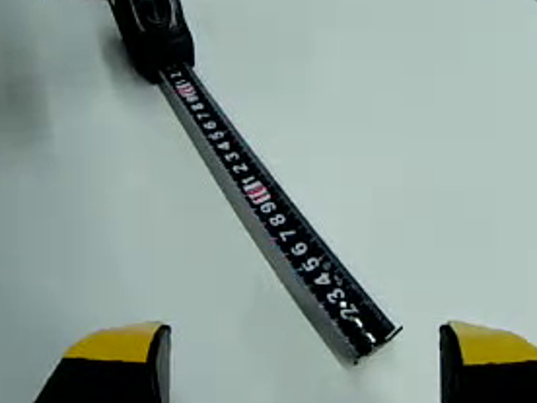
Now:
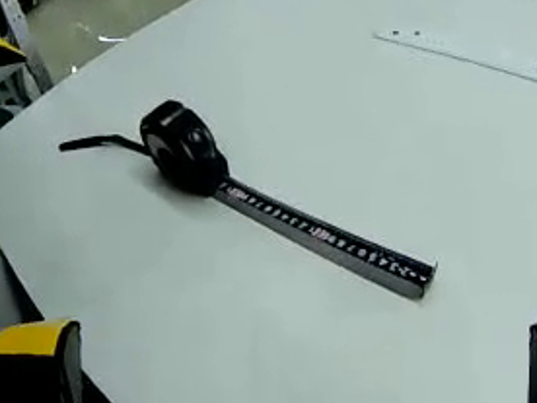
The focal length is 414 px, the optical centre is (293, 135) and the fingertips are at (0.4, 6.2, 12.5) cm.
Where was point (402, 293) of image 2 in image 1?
[332, 347]
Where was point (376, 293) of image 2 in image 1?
[301, 325]
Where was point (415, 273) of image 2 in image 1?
[362, 323]
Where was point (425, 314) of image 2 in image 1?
[355, 392]
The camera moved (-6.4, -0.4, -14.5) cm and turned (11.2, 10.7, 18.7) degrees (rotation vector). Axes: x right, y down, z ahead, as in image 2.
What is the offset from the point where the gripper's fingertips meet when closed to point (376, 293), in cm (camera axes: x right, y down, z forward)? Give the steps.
Match in image 1: (301, 325)
Lens distortion: large, but it has little effect on this depth
With the camera's turn undone = (301, 325) rotated by (-11.2, -10.7, -18.7) degrees = (303, 431)
Parallax in y = 431 − 293 = 138 px
Pixels from centre = 431 − 135 = 296 px
Depth = (focal length × move down − pixels from centre × move ahead) ÷ parallax = (414 × (-0.4) − 296 × (-14.5)) ÷ 138 = (-165.6 − (-4292)) ÷ 138 = 4126.4 ÷ 138 = 29.9 cm
Right of the camera ≈ 6.4 cm
Down from the camera ≈ 12.2 cm
Offset = (right, down, depth) − fingertips = (6.4, 12.2, 29.9) − (0.4, 6.2, 12.5) = (6.0, 6.0, 17.4) cm
If I closed now, would that point be between the fingertips? no
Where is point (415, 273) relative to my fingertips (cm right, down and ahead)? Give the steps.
Match in image 1: (362, 323)
Lens distortion: large, but it has little effect on this depth
With the camera's turn undone = (362, 323) rotated by (-11.2, -10.7, -18.7) degrees = (363, 399)
Parallax in y = 399 − 273 = 126 px
Pixels from centre = 399 − 135 = 264 px
Depth = (focal length × move down − pixels from centre × move ahead) ÷ parallax = (414 × (-0.4) − 264 × (-14.5)) ÷ 126 = (-165.6 − (-3828)) ÷ 126 = 3662.4 ÷ 126 = 29.1 cm
Right of the camera ≈ 9.2 cm
Down from the camera ≈ 10.4 cm
Offset = (right, down, depth) − fingertips = (9.2, 10.4, 29.1) − (0.4, 6.2, 12.5) = (8.8, 4.2, 16.6) cm
If I closed now, would that point be between the fingertips? no
